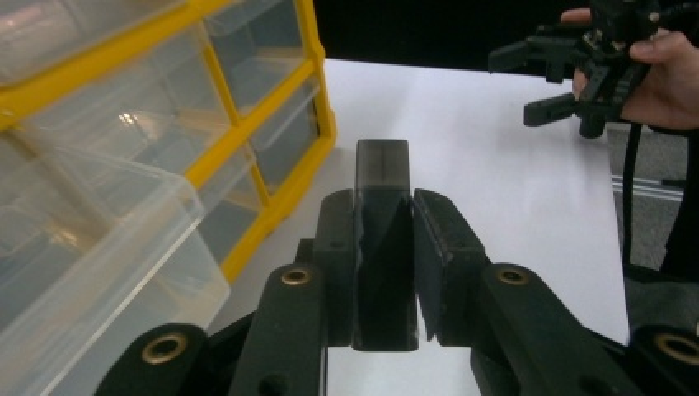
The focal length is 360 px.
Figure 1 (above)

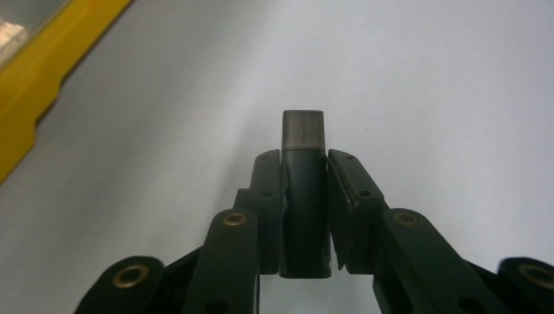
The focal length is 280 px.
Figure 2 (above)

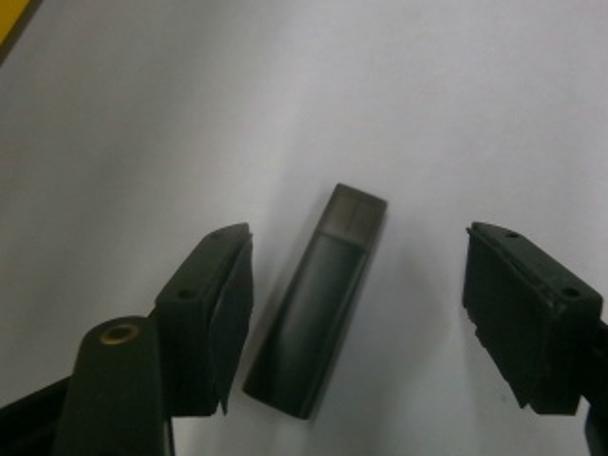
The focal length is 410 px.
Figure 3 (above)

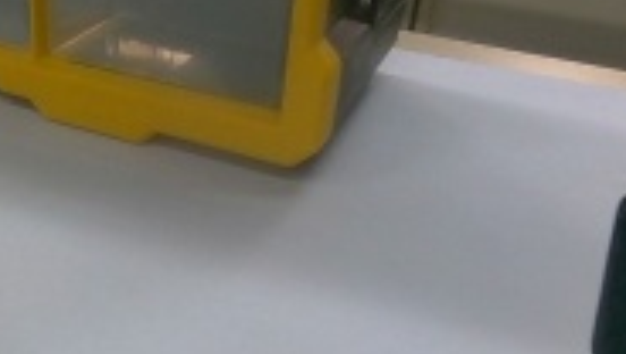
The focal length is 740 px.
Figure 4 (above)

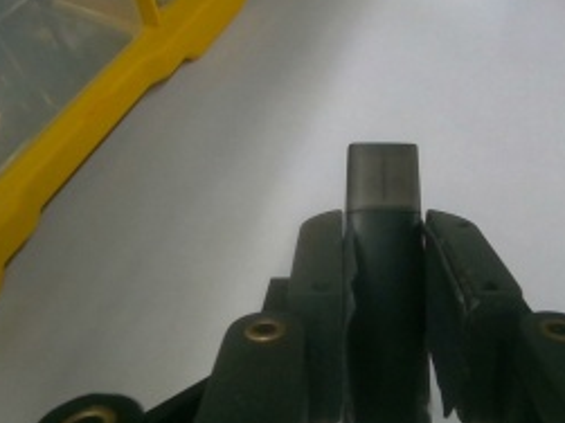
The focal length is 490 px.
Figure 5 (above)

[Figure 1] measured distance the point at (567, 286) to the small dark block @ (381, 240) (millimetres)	279
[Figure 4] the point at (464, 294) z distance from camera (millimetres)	251
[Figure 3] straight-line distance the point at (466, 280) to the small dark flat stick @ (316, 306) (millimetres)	38
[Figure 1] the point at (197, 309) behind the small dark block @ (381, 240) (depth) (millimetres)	78
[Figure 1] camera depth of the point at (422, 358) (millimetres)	268
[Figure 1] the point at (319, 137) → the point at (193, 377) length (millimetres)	386
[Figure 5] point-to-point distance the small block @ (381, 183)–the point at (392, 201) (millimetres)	4
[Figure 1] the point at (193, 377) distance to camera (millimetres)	55
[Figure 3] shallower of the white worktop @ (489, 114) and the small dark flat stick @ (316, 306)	small dark flat stick
